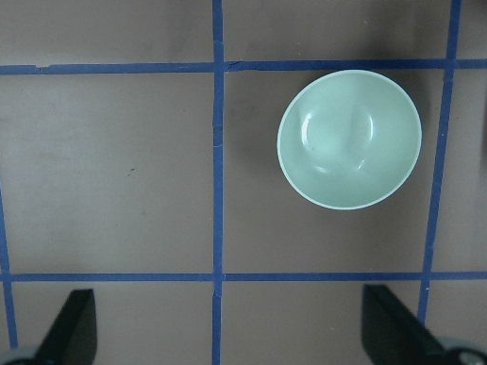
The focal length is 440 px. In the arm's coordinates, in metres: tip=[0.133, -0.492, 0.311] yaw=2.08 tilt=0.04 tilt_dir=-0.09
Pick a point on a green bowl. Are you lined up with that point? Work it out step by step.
Green bowl: pixel (349, 134)
Where the gripper would land: (211, 150)
Error right in the image ~ 0.143 m
Error up in the image ~ 0.015 m
Image right, in the arm's axes = (cos(yaw), sin(yaw)) = (cos(2.08), sin(2.08)) = (-0.487, 0.873)
Image up, in the arm's axes = (-sin(yaw), cos(yaw)) = (-0.873, -0.487)
Move = error right * image right + error up * image up = 0.143 * (-0.487, 0.873) + 0.015 * (-0.873, -0.487) = (-0.083, 0.118) m
New position = tip + move = (0.133, -0.492) + (-0.083, 0.118) = (0.050, -0.374) m
Distance to move = sqrt((-0.083)**2 + 0.118**2) = 0.144 m
Lined up (within 0.02 m)? 0.144 >= 0.02, so no
